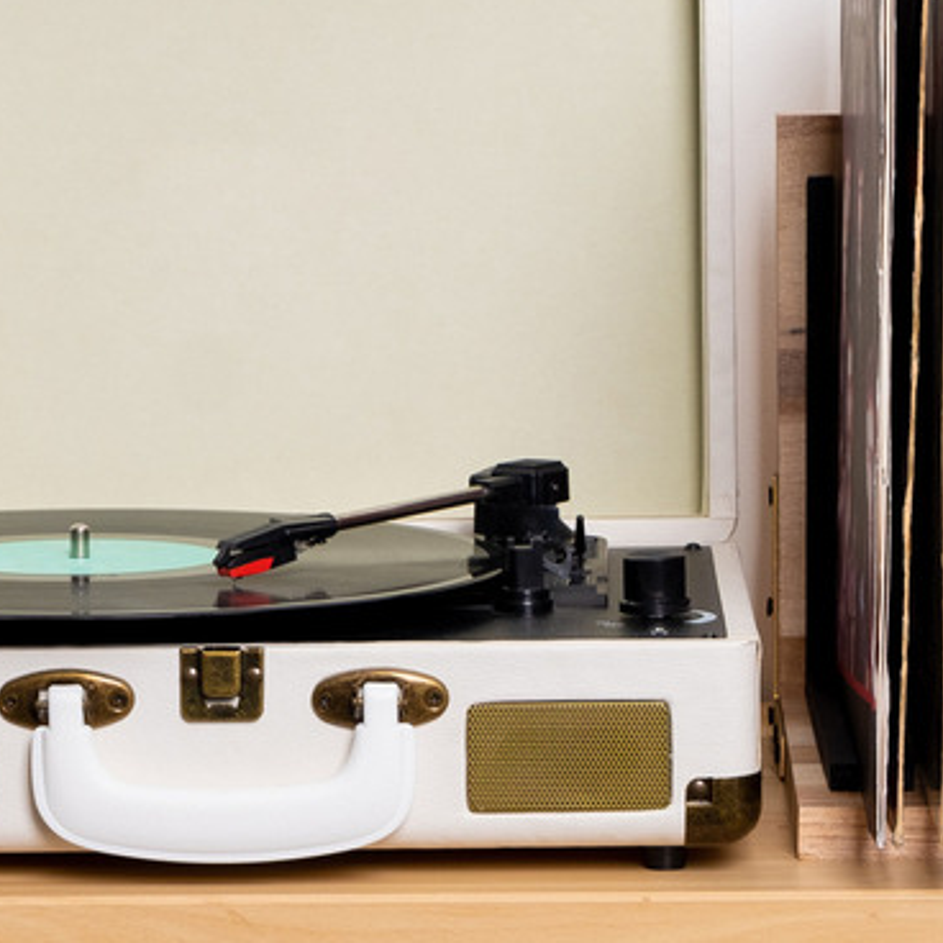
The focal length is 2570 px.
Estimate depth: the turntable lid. 1072 millimetres
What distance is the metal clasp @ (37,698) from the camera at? 830 millimetres
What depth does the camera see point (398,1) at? 1067 millimetres
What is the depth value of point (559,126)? 1069 millimetres
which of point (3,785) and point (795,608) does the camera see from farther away point (795,608)
